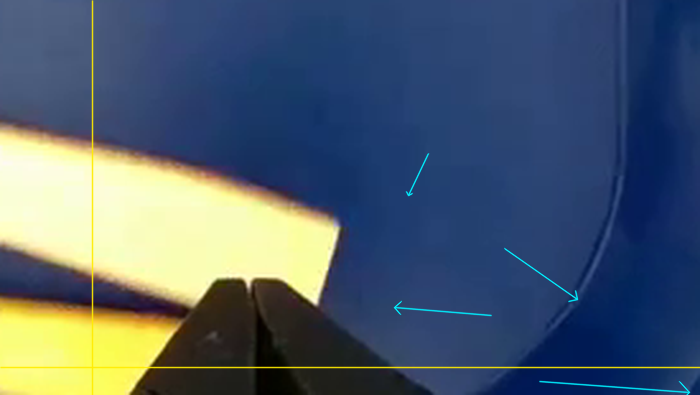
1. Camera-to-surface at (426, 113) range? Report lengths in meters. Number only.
0.145
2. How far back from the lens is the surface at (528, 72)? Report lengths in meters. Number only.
0.145
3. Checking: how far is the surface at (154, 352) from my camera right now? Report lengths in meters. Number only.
0.129
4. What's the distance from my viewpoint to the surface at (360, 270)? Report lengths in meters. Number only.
0.147
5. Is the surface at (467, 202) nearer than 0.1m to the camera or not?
No
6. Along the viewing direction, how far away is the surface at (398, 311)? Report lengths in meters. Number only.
0.150
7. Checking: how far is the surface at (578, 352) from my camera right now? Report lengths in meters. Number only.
0.148
